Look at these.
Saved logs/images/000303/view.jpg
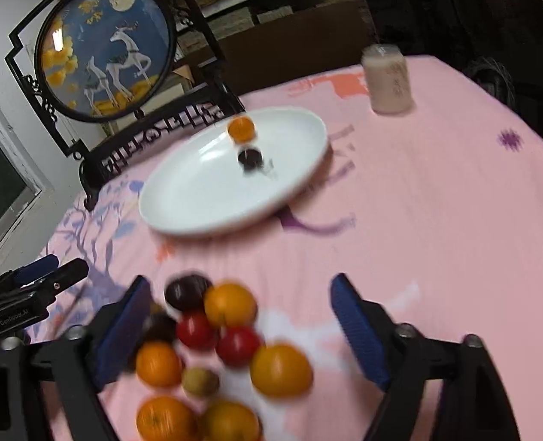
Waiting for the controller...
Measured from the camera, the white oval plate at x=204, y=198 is 31.7 centimeters away.
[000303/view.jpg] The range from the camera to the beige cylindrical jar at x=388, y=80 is 28.3 centimeters.
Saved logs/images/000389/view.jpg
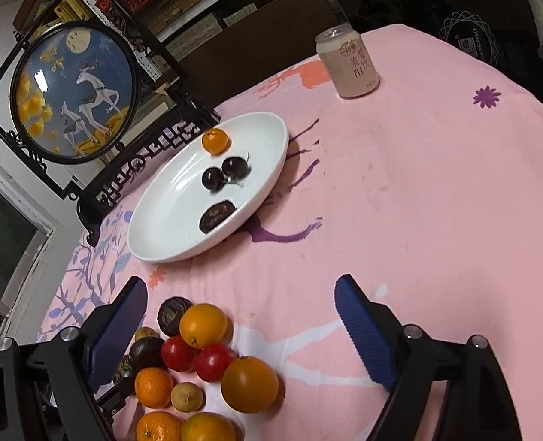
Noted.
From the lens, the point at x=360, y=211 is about 20.2 centimeters away.
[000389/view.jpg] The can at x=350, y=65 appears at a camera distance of 27.3 centimeters.
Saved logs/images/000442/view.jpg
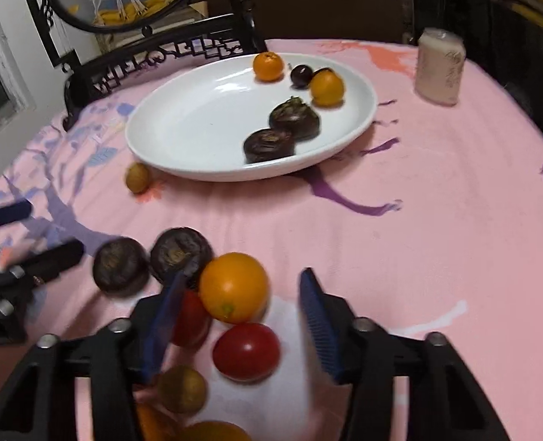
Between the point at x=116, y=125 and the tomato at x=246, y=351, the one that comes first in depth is the tomato at x=246, y=351.
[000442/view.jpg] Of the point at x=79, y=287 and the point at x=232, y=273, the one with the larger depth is the point at x=79, y=287.
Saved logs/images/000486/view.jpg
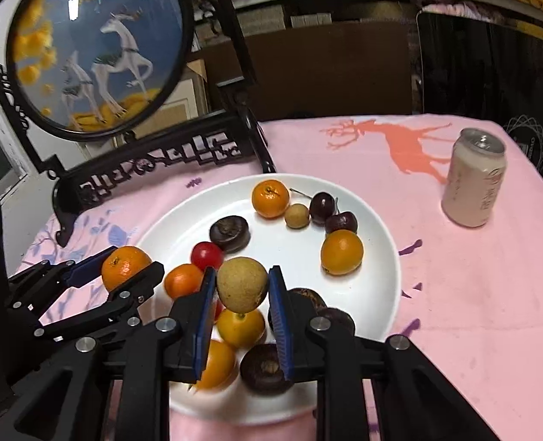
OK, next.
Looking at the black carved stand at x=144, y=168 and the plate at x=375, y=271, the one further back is the black carved stand.
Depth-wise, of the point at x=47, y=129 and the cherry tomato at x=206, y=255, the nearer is the cherry tomato at x=206, y=255.
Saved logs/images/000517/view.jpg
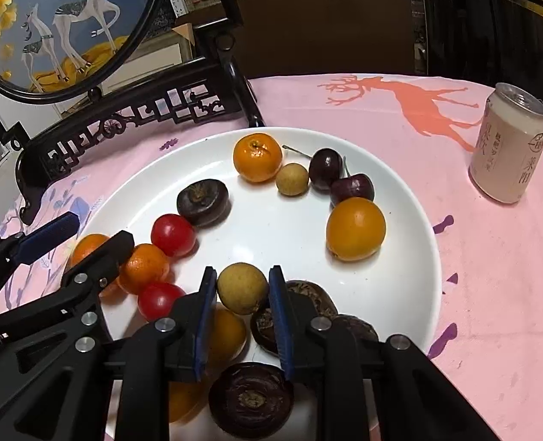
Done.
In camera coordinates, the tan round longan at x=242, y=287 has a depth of 11.2 centimeters.
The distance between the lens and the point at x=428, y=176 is 20.0 centimeters.
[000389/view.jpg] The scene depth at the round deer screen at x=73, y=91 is 35.9 centimeters.
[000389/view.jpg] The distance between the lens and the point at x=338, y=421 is 11.5 centimeters.
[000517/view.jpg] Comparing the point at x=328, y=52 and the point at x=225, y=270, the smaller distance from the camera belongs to the point at x=225, y=270.
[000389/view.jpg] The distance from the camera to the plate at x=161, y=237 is 32.9 centimeters.
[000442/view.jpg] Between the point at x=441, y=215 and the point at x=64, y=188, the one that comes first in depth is the point at x=441, y=215.
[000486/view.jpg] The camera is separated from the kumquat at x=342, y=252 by 20.6 centimeters.
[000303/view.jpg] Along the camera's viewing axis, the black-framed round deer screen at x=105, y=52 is 34.7 centimeters out.
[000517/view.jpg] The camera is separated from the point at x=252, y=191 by 21.6 centimeters.
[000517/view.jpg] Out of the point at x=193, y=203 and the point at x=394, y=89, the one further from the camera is the point at x=394, y=89.
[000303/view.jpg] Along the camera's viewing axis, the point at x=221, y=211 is 28.6 centimeters out.
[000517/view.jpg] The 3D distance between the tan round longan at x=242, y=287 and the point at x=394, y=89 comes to 33.8 centimeters.
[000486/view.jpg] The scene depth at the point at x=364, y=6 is 69.5 centimeters.
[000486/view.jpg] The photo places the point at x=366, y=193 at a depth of 29.6 centimeters.
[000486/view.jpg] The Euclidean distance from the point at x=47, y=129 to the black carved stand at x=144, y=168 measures 18.1 centimeters.
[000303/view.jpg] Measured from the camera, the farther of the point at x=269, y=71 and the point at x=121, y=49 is the point at x=269, y=71.
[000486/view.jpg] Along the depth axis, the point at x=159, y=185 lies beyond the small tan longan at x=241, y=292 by 29.3 centimeters.
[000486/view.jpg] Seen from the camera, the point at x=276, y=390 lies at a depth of 14.8 centimeters.
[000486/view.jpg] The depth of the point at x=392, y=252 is 19.6 centimeters.
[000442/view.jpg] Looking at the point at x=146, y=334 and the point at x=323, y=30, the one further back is the point at x=323, y=30.
